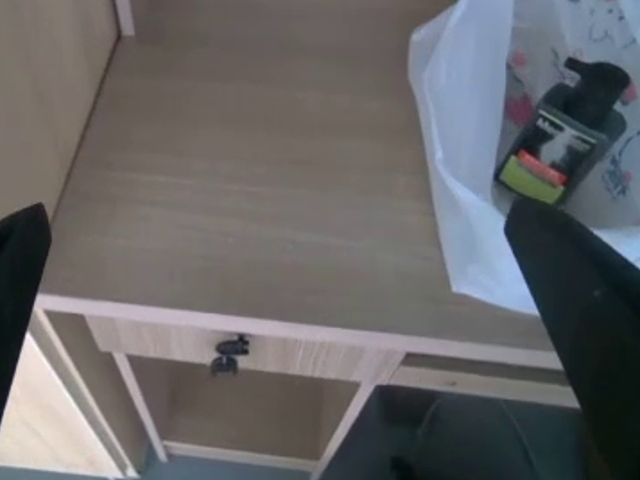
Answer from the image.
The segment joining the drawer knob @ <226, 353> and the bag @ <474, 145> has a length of 26 centimeters.
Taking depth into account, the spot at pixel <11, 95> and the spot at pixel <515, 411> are 106 centimeters apart.
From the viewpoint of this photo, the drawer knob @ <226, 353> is 49 centimeters away.
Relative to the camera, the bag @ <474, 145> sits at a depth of 50 centimeters.
